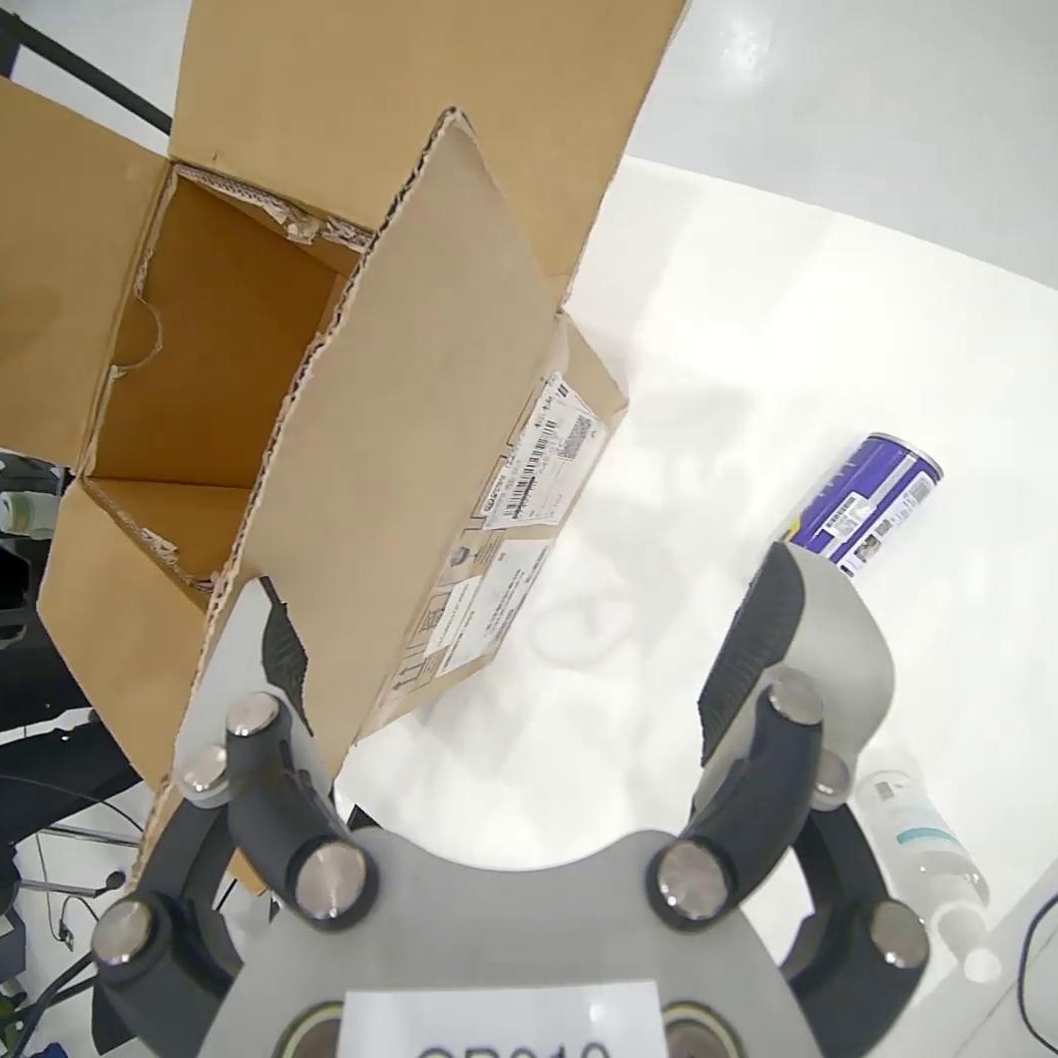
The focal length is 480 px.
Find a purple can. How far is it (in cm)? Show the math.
Position in the image: (872, 495)
Edges: (831, 475), (891, 530)
Size in the image = sqrt((891 - 831)**2 + (530 - 475)**2) = 81 px
Actual size ~ 4.3 cm
Depth = focal length * actual size / size in the image = 480 * 4.3 / 81 = 25.5 cm
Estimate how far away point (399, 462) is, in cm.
15.8
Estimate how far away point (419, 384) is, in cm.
14.7
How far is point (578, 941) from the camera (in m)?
0.056
